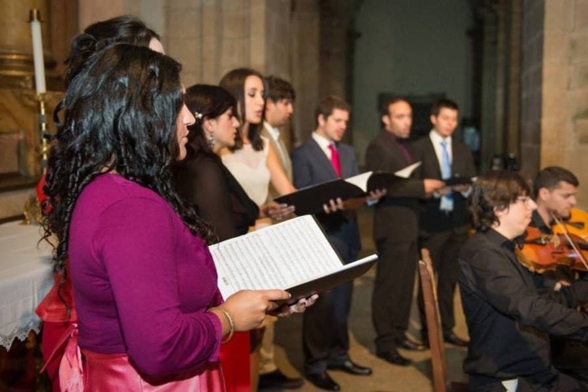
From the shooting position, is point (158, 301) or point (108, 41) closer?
point (158, 301)

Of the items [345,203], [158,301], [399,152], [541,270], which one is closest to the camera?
[158,301]

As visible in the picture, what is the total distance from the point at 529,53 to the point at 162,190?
465 centimetres

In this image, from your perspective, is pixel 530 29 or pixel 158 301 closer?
pixel 158 301

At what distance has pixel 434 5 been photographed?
15.3m

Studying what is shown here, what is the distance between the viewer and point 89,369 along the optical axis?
1.48 m

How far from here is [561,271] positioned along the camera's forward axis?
3.32 meters

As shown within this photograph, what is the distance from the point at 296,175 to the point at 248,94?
0.99 meters

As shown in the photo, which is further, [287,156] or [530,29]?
[530,29]

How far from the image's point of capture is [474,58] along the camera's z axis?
594 inches

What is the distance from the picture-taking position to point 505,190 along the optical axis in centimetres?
284

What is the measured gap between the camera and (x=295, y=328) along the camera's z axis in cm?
529

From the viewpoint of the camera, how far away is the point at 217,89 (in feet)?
9.08

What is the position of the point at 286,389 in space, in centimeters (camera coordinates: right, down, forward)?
(-5, 111, 400)

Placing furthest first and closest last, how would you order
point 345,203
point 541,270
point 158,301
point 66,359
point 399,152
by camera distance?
point 399,152 > point 345,203 > point 541,270 > point 66,359 > point 158,301

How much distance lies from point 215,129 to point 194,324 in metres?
1.50

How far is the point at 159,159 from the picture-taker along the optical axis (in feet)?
4.53

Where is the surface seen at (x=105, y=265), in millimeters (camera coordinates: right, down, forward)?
(-344, 127, 1270)

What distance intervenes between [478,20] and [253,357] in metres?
13.2

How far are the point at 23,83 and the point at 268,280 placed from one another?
242 centimetres

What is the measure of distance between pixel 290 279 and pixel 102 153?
1.86ft

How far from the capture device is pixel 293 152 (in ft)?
14.4

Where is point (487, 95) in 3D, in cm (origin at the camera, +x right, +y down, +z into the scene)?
(406, -211, 1463)
